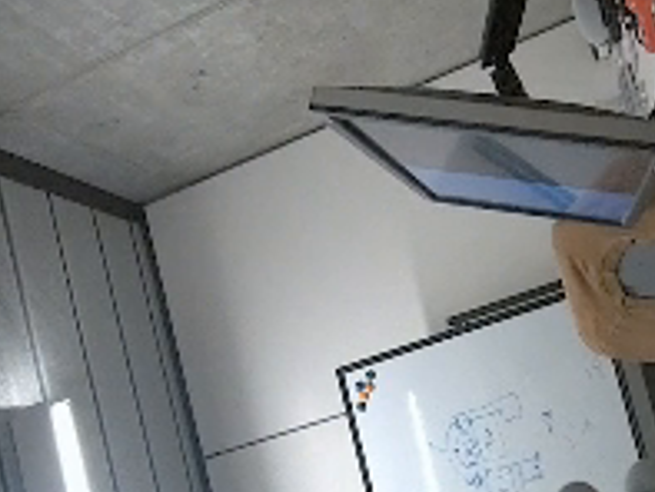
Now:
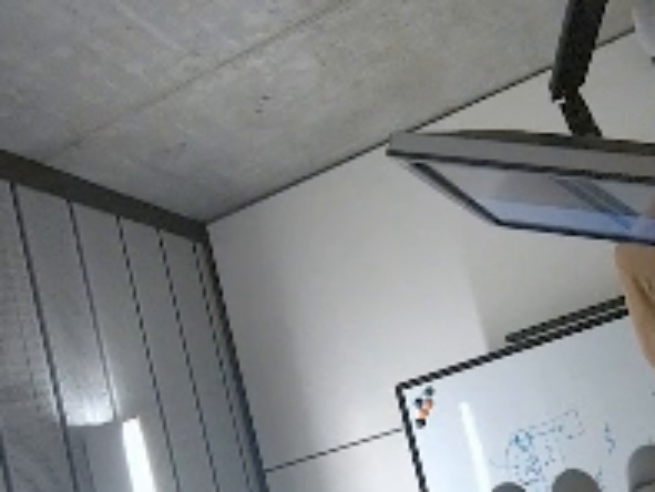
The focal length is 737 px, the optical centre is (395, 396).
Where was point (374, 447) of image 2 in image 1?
[314, 432]
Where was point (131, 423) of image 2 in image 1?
[60, 406]
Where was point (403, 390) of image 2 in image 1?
[344, 374]
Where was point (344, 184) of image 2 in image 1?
[285, 166]
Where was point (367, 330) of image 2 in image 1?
[309, 315]
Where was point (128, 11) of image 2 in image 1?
out of view
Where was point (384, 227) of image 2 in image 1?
[326, 212]
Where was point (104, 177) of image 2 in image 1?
[33, 152]
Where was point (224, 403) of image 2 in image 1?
[162, 388]
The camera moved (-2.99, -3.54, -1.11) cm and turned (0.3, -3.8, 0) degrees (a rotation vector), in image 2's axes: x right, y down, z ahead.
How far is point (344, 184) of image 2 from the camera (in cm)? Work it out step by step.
Same point in image 1: (285, 166)
Lens distortion: small, but non-square pixels can throw off triangulation
Depth ≈ 263.5 cm
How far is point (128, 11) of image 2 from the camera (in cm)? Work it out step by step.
Same point in image 1: out of view, so can't triangulate
Depth ≈ 158.3 cm
